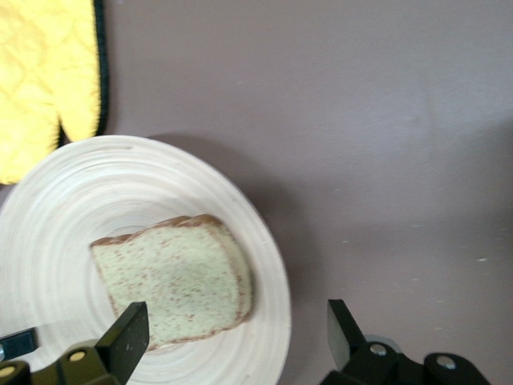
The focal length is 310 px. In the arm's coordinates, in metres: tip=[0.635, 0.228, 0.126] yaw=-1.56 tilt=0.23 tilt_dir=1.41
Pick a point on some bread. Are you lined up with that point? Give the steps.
Bread: at (182, 265)
Spot straight below the gripper: (268, 260)
Offset right in the picture ≈ -0.076 m
Offset up in the picture ≈ -0.009 m
Picture right, in the arm's axes = (cos(yaw), sin(yaw)) = (cos(-1.56), sin(-1.56)) = (0.011, -1.000)
Picture up, in the arm's axes = (-sin(yaw), cos(yaw)) = (1.000, 0.011)
Move = offset right · picture right + offset up · picture up = -0.076 · (0.011, -1.000) + (-0.009) · (1.000, 0.011) = (-0.010, 0.076) m
Target = tip + move = (0.635, 0.228) + (-0.010, 0.076) = (0.625, 0.304) m
Distance to move = √((-0.010)² + 0.076²) = 0.077 m
Lined up (within 0.02 m)? 0.077 ≥ 0.02, so no
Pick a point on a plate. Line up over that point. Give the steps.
Plate: at (113, 184)
Spot straight below the gripper: (268, 260)
Offset right in the picture ≈ -0.148 m
Offset up in the picture ≈ 0.060 m
Picture right, in the arm's axes = (cos(yaw), sin(yaw)) = (cos(-1.56), sin(-1.56)) = (0.011, -1.000)
Picture up, in the arm's axes = (-sin(yaw), cos(yaw)) = (1.000, 0.011)
Move = offset right · picture right + offset up · picture up = -0.148 · (0.011, -1.000) + 0.060 · (1.000, 0.011) = (0.058, 0.149) m
Target = tip + move = (0.635, 0.228) + (0.058, 0.149) = (0.693, 0.377) m
Distance to move = √(0.058² + 0.149²) = 0.160 m
Already lined up (within 0.02 m)? 0.160 ≥ 0.02, so no
